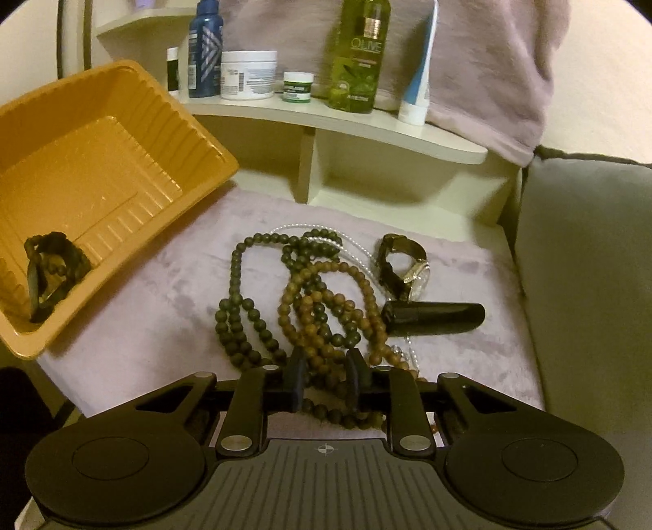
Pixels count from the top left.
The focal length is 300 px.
1. Quick one: depth of pixel (206,358)? Roughly is fine. Reply in plain English.
About 17 centimetres.
2. How far does the camera sit from the black tube? Roughly is fine. Reply in plain English. If it isn't there, say "unknown".
20 centimetres, roughly.
3. What's the range from the camera to the pale wooden shelf located at (367,122)? Roughly is fine. Reply in plain English. If it isn't there, say "unknown".
The depth is 25 centimetres.
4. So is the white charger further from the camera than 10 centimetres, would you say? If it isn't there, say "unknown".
unknown
5. Is it the case that pixel (428,336) is closer to the camera than pixel (319,185)?
yes
6. What is the distance between the camera and the green olive bottle? Roughly is fine. Reply in plain English. If it isn't there, say "unknown".
Depth: 23 centimetres.
7. Find the distance between the pink towel located at (162,310) and the camera. Roughly is fine. Reply in plain English. If it isn't there, say "unknown".
19 centimetres from the camera.
